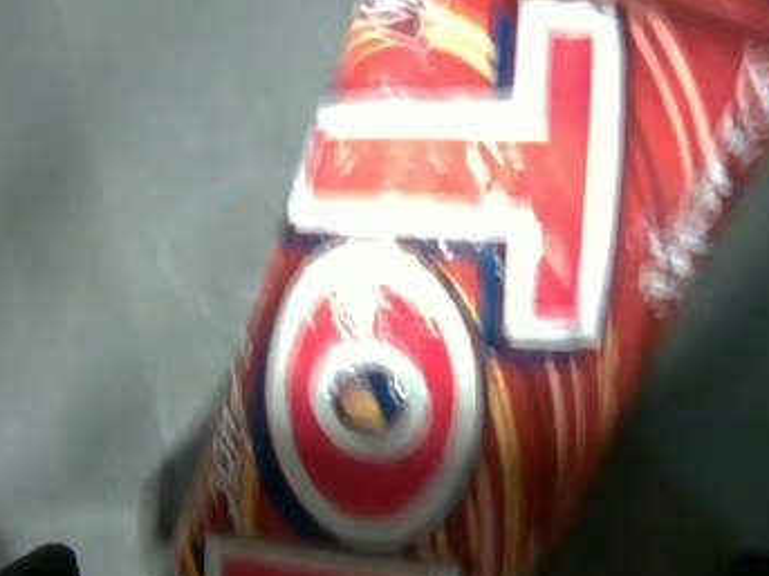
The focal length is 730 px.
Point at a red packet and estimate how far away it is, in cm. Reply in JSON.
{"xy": [436, 375], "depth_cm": 7.5}
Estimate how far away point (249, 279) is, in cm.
9.6
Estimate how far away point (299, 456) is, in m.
0.080
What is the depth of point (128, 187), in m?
0.095
